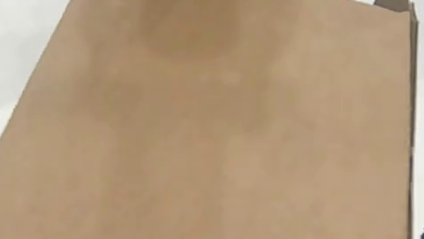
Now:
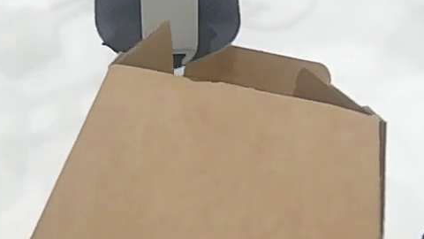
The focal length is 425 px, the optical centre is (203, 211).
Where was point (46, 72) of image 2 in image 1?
out of view
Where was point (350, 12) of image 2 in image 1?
out of view
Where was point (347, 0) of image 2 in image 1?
out of view
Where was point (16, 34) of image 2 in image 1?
out of view
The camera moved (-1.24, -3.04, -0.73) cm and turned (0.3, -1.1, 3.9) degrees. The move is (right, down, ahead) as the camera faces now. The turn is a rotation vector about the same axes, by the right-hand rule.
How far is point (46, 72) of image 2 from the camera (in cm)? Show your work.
In image 1: out of view, so can't triangulate
Estimated depth ≈ 23.6 cm
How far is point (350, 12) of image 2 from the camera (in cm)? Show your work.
In image 1: out of view, so can't triangulate
Estimated depth ≈ 27.6 cm
